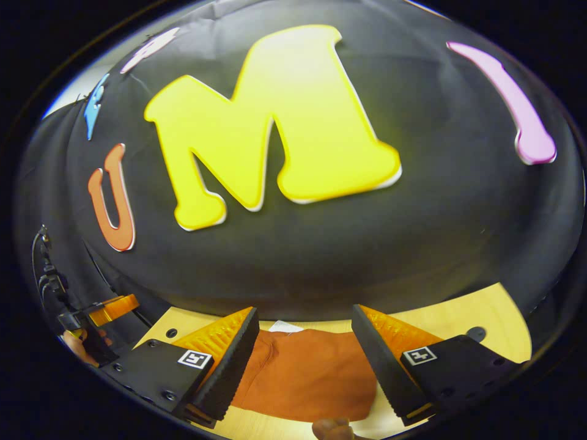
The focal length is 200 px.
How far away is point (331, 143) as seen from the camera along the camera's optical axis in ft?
0.667

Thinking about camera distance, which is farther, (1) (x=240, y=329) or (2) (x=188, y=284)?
(2) (x=188, y=284)

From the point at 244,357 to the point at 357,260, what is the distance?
0.208 meters

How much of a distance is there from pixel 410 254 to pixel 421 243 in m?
0.024

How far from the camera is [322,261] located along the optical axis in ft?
0.873

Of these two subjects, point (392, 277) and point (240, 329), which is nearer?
point (240, 329)

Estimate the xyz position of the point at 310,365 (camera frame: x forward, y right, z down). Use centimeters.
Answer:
(27.9, 2.7, 31.9)

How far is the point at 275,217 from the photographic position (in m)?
0.256

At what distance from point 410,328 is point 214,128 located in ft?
1.082

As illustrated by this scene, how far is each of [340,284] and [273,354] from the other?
25.3 centimetres

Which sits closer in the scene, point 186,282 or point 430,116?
point 430,116

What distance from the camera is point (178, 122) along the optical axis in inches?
9.94

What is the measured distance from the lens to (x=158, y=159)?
0.933 ft

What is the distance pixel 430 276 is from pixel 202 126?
460 mm

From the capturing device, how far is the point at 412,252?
234 mm

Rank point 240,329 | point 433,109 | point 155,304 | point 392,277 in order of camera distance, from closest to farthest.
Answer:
point 240,329 < point 433,109 < point 392,277 < point 155,304

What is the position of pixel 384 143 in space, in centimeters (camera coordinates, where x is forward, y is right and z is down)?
(18.9, 10.1, -9.9)

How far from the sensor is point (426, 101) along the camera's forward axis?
162 mm

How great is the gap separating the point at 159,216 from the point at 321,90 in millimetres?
364

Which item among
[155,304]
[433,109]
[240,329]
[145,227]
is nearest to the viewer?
[240,329]

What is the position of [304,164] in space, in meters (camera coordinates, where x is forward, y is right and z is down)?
(0.218, 0.013, -0.073)

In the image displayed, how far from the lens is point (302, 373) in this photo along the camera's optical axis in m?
0.266

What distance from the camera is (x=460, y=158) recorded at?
170 mm
